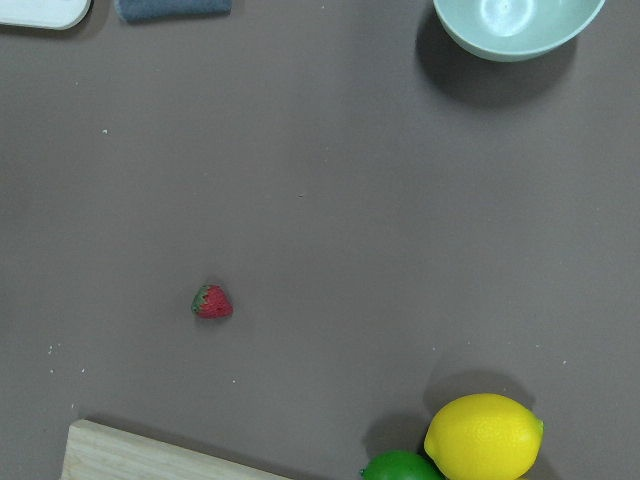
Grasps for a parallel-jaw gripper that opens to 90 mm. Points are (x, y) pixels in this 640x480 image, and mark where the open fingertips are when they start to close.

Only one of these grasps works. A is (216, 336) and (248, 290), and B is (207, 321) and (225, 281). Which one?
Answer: B

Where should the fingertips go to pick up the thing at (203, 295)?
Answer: [[210, 273], [221, 327]]

